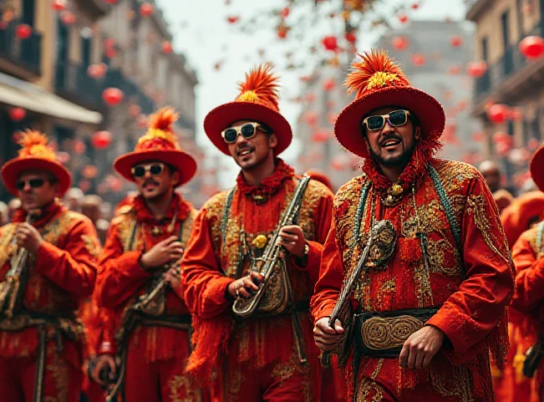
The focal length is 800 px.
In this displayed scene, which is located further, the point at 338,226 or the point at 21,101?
the point at 21,101

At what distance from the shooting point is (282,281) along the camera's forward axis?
4.39m

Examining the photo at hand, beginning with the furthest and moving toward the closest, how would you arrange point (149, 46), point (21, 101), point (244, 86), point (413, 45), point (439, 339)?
1. point (413, 45)
2. point (149, 46)
3. point (21, 101)
4. point (244, 86)
5. point (439, 339)

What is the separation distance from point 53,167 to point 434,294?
11.0 feet

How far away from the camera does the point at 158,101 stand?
4209 cm

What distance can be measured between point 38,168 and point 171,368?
5.94 feet

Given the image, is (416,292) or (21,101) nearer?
(416,292)

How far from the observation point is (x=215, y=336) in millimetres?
4435

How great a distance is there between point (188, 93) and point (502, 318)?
56344 millimetres

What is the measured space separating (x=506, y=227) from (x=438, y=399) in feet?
11.2

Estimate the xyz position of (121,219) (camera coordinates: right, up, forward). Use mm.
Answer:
(-1054, -129, 5640)

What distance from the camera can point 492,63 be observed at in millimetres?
31277

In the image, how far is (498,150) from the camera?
2929 centimetres

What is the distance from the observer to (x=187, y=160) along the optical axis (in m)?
5.68

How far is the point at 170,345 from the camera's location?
512cm

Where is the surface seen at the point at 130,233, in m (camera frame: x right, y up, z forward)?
(-0.97, -0.22, 5.54)

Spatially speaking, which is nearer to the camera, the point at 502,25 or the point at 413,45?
the point at 502,25

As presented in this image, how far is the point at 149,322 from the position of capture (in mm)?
5235

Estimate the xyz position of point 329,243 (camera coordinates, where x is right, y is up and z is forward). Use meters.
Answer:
(0.28, -0.21, 3.88)

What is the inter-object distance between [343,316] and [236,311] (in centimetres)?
88

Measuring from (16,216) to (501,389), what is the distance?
4303 millimetres

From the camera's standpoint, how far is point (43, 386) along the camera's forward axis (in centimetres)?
530

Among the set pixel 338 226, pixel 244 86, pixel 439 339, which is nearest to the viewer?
pixel 439 339
